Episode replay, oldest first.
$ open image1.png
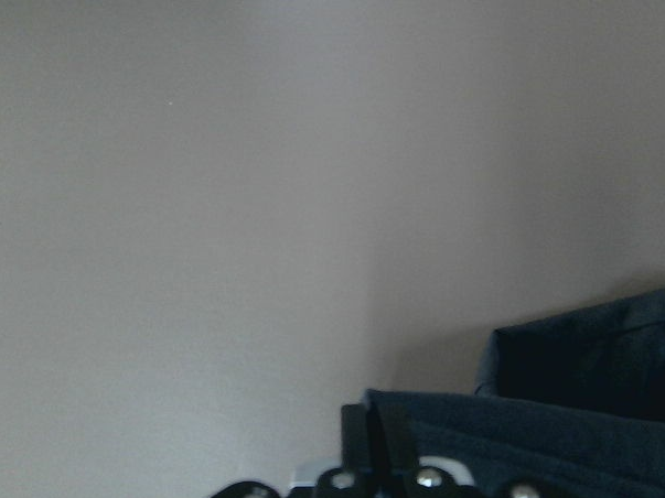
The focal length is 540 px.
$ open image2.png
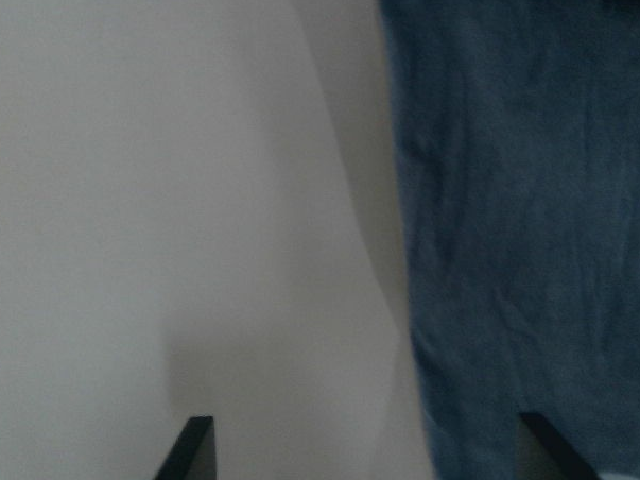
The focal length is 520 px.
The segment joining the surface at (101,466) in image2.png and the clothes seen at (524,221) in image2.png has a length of 0.19 m.
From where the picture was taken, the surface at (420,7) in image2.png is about 0.20 m away.
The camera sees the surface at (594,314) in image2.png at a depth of 0.20 m.
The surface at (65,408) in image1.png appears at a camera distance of 0.27 m.
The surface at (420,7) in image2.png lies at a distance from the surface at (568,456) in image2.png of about 0.17 m.
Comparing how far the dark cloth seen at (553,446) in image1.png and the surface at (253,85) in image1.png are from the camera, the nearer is the dark cloth seen at (553,446) in image1.png.
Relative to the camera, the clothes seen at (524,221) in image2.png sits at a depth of 0.20 m.
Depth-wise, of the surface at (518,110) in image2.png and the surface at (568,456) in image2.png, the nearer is the surface at (568,456) in image2.png.
